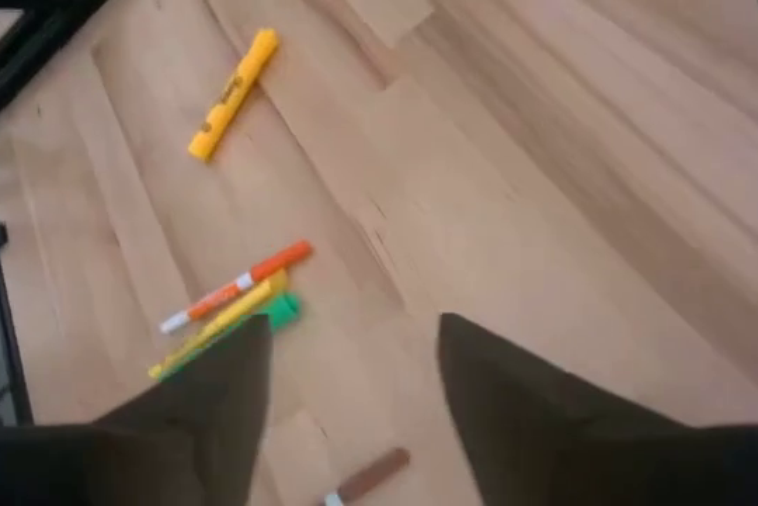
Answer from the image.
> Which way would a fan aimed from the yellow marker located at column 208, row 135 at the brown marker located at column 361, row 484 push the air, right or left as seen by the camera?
right
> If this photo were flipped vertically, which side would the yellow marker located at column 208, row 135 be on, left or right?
left
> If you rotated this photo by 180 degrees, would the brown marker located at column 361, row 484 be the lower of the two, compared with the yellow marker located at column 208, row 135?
no
